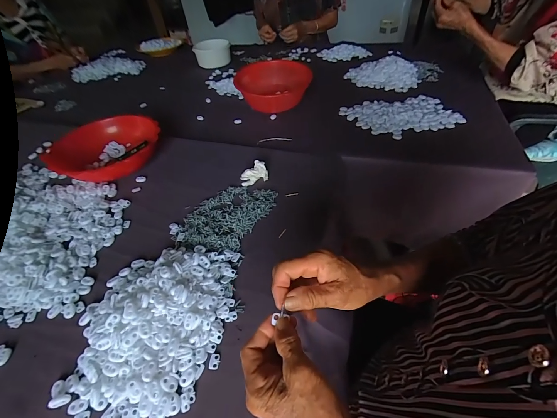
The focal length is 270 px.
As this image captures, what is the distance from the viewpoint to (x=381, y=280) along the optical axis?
0.28 m

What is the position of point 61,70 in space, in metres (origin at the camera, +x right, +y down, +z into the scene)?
(-1.021, -0.650, 1.270)

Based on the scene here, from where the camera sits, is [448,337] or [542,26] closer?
[448,337]

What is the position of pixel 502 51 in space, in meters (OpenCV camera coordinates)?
(0.601, -0.424, 0.726)

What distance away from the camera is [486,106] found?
0.88 meters

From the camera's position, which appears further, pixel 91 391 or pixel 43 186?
pixel 43 186

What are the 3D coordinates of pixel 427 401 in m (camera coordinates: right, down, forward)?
(0.111, 0.144, 0.202)

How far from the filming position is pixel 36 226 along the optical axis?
0.54 m

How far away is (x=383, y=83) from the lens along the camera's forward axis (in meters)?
0.92

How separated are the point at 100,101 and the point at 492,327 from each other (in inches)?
48.55

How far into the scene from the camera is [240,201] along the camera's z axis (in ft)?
1.84

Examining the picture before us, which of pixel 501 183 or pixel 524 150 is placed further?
pixel 524 150

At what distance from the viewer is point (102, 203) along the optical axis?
573 millimetres

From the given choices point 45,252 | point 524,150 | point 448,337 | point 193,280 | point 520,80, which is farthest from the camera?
point 524,150

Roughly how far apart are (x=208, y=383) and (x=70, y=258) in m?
0.33

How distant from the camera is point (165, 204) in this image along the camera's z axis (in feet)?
1.93

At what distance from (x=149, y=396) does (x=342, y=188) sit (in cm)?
56.8

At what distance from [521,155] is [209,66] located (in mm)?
1228

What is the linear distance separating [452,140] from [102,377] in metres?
1.10

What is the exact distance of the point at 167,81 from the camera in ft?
3.51

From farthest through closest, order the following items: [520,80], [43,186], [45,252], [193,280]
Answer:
[520,80] → [43,186] → [45,252] → [193,280]

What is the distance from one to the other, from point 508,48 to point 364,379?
0.90 metres

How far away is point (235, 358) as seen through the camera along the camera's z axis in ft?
1.18
